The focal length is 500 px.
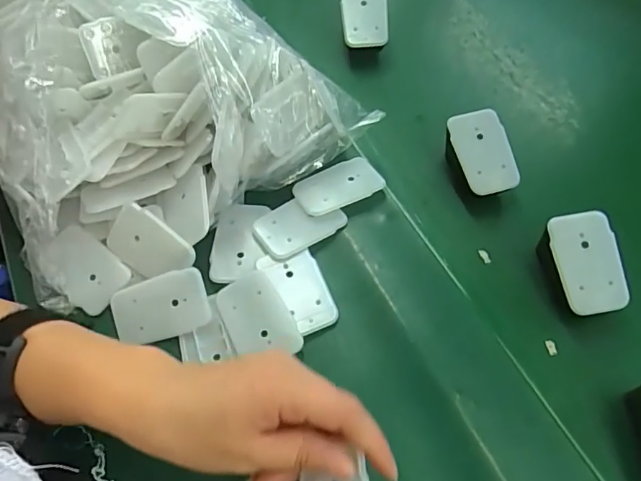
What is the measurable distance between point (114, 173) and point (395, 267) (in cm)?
22.3

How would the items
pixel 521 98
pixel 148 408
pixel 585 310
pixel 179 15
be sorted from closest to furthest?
1. pixel 148 408
2. pixel 585 310
3. pixel 179 15
4. pixel 521 98

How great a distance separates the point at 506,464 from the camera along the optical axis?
326 mm

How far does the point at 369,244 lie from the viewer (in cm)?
38.3

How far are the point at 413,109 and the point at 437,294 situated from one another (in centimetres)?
18.1

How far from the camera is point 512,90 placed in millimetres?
453

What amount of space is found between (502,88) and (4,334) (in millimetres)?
426

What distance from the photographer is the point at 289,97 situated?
37.2 centimetres

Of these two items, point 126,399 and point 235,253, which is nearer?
point 126,399

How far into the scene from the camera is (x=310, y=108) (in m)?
0.38

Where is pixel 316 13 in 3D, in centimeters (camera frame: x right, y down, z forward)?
(-0.5, -28.5, 62.8)

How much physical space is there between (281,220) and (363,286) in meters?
0.08

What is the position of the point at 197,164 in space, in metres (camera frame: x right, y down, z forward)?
(-0.095, -0.059, 0.388)

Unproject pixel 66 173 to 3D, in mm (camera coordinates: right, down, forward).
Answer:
(-183, -49, 361)

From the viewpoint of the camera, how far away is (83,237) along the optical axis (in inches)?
15.08

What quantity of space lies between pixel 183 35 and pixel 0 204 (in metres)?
0.19

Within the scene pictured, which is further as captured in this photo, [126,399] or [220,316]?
[220,316]

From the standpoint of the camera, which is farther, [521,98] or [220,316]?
[521,98]

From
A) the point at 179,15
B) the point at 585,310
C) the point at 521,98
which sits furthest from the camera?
the point at 521,98

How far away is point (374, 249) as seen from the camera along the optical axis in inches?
14.96

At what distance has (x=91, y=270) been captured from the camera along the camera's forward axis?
1.232 ft

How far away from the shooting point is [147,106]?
0.35m

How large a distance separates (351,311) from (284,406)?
0.13 m
